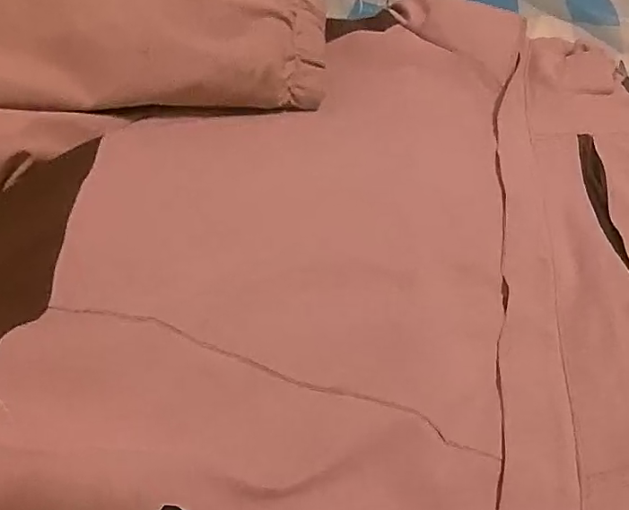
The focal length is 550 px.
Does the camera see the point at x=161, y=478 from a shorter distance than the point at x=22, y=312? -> Yep
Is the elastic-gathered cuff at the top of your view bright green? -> No, it's pink.
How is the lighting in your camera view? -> The lighting is fairly dim and warm-toned, without strong glare.
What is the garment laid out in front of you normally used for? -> Keeping a person warm outdoors
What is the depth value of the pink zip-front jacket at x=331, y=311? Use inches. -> 8
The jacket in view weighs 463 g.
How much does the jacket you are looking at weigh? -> 463 g
